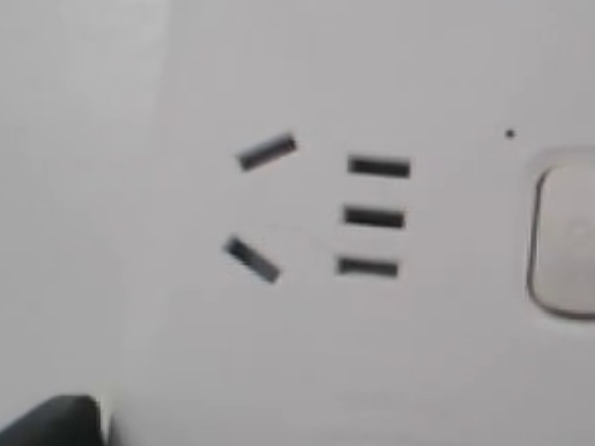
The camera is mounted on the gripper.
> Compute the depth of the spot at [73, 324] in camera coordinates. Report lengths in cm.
Looks like 15.1 cm.
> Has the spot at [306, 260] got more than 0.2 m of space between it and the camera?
no
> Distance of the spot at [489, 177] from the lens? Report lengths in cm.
The spot at [489, 177] sits about 11.6 cm away.
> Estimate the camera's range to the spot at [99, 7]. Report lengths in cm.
I'd estimate 15.9 cm.
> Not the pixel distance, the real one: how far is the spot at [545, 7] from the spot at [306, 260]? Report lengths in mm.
Just about 43 mm.
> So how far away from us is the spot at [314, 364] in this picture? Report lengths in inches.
Maybe 4.5 in.
